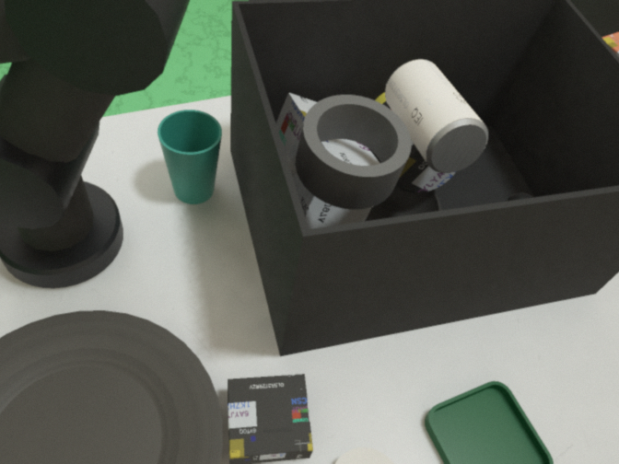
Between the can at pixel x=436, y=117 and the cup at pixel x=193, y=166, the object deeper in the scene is the cup.
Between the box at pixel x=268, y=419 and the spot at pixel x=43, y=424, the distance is 20.7 cm.
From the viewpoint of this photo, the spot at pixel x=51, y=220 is 52.3 cm away.
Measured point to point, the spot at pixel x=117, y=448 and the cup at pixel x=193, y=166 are 29.7 cm apart.
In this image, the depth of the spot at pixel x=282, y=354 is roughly 59.3 cm.
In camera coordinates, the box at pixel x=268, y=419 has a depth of 52.7 cm.
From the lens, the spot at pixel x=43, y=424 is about 52.5 cm away.
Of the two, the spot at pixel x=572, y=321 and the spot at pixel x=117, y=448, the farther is the spot at pixel x=572, y=321.
